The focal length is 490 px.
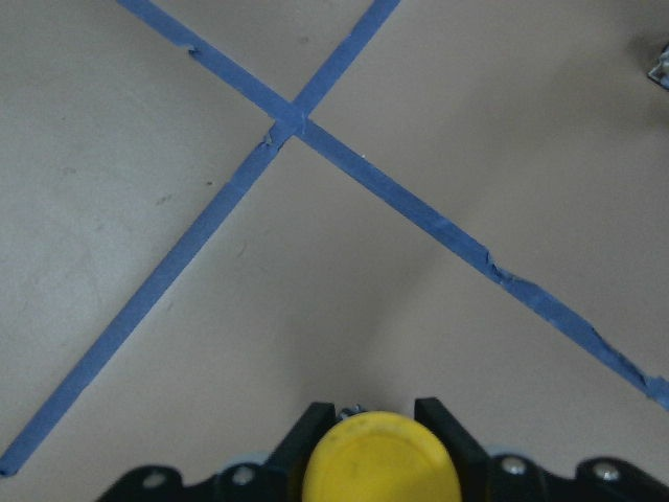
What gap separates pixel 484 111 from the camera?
215 millimetres

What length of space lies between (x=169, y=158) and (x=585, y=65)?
19.0cm

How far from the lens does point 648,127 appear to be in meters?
0.209

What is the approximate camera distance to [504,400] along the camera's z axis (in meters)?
0.198

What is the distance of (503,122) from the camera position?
21.3 cm

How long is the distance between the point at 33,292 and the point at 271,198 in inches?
4.47

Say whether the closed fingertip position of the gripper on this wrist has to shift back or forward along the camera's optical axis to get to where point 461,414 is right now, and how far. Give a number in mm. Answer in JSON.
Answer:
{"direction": "back", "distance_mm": 19}

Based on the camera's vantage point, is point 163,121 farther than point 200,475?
Yes

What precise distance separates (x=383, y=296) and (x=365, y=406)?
1.80 inches

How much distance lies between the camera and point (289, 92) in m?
0.221

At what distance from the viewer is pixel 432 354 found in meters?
0.202

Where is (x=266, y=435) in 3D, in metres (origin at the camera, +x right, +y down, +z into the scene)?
(-0.029, 0.076, 0.201)

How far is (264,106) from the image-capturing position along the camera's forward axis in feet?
0.726

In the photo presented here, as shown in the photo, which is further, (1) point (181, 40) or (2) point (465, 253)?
(1) point (181, 40)

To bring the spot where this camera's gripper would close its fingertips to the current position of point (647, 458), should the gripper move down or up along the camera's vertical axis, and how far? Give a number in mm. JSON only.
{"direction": "down", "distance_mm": 25}

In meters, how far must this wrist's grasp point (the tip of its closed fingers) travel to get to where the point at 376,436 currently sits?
0.033

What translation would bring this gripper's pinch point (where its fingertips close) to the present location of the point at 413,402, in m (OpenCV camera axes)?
(0.020, 0.004, 0.040)

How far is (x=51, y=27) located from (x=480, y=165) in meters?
0.213

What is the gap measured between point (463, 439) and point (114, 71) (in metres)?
0.217

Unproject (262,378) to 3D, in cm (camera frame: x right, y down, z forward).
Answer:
(-3.1, 5.3, 20.4)

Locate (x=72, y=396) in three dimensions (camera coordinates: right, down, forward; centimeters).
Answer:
(-11.3, 6.3, 20.8)

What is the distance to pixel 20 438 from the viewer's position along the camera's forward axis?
20.7 centimetres

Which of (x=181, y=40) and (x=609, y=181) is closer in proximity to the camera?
(x=609, y=181)

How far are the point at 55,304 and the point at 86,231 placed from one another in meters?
0.035

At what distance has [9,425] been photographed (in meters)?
0.208
